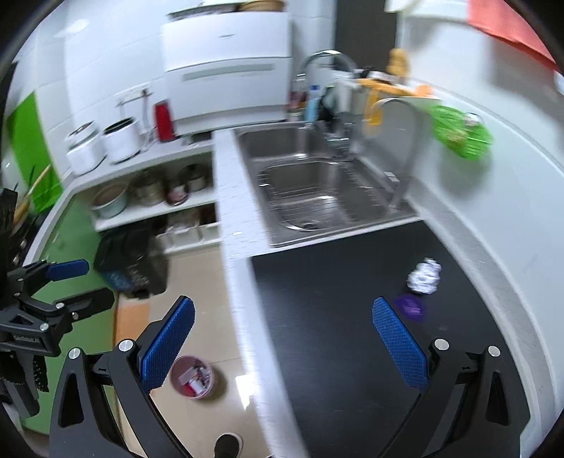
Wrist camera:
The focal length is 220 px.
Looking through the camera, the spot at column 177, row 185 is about 46.4 in away.
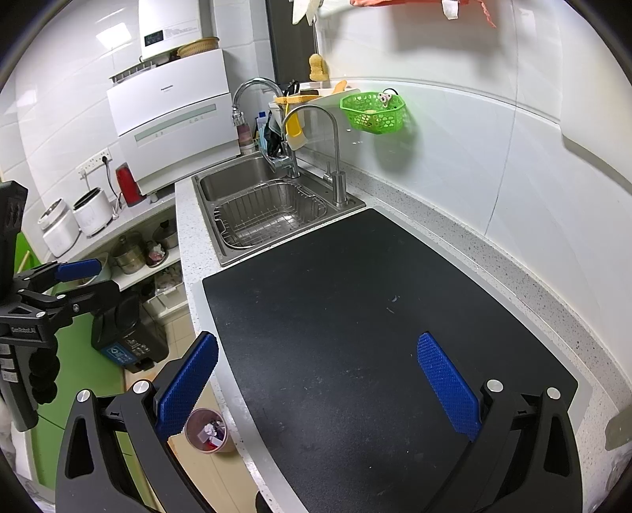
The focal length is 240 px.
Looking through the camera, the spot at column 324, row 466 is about 8.8 in away.
